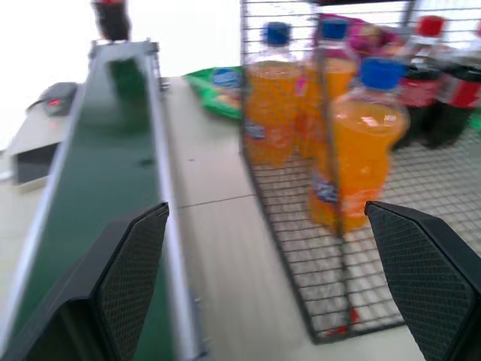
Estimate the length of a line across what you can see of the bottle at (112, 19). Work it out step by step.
Physical size ~ 5.3 cm
Opposite edges: (96, 22), (128, 17)
Size in the image = sqrt((128 - 96)**2 + (22 - 17)**2) = 32 px
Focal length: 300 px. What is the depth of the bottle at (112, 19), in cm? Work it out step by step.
Depth = focal length * physical size / size in the image = 300 * 5.3 / 32 = 49.7 cm
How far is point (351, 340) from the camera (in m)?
0.216
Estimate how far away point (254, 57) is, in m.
0.309
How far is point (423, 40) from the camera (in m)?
0.329
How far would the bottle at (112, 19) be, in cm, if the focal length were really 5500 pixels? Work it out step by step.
Depth = focal length * physical size / size in the image = 5500 * 5.3 / 32 = 910.9 cm
